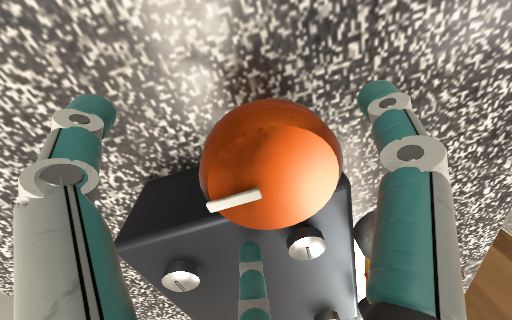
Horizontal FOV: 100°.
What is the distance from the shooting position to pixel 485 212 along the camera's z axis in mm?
373

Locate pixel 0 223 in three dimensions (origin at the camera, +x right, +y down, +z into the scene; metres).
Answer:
(-0.344, 0.085, 0.288)

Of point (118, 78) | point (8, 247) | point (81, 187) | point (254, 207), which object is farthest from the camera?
point (8, 247)

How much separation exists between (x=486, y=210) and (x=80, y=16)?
61.2cm

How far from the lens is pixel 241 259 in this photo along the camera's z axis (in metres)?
0.164

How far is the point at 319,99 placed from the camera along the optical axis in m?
0.235

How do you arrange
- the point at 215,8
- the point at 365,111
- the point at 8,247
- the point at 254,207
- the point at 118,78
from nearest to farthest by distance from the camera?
the point at 365,111, the point at 254,207, the point at 215,8, the point at 118,78, the point at 8,247

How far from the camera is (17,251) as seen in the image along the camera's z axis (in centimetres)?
4.9

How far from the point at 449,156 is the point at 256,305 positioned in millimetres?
330

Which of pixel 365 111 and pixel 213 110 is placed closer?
pixel 365 111

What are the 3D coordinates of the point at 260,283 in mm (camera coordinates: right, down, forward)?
(3, 81, 140)

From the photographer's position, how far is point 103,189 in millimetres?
273

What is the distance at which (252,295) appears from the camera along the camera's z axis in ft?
0.422

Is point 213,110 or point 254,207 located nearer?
point 254,207

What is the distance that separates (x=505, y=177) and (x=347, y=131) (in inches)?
11.32

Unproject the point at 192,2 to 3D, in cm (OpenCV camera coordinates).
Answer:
(-5.3, -13.1, 17.9)

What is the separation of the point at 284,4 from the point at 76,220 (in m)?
0.211

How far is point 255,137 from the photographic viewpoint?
0.366 feet

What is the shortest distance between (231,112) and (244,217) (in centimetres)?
6.9

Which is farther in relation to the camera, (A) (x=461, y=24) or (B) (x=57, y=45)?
(A) (x=461, y=24)

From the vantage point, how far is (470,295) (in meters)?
1.990

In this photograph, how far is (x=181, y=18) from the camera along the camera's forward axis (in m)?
0.184

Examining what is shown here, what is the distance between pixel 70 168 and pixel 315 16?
0.699 ft
